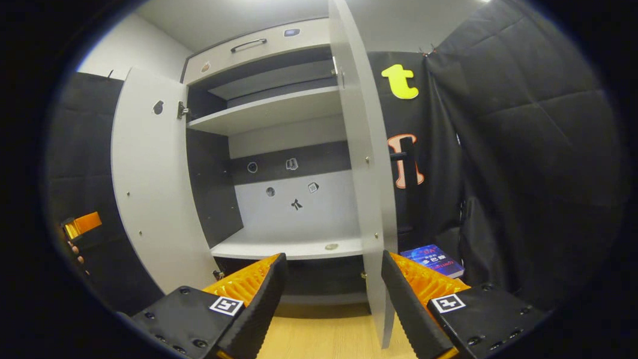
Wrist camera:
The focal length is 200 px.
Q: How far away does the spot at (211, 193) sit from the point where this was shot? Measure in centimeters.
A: It's 58.1 cm away.
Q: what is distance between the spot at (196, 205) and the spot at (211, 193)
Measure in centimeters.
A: It comes to 9.3 cm.
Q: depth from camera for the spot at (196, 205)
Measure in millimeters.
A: The camera is 497 mm from the spot at (196, 205).
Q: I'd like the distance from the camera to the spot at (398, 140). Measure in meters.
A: About 0.929 m.
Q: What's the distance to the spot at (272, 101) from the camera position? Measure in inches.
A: Depth: 16.1 in.
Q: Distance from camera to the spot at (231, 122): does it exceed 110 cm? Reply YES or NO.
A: NO
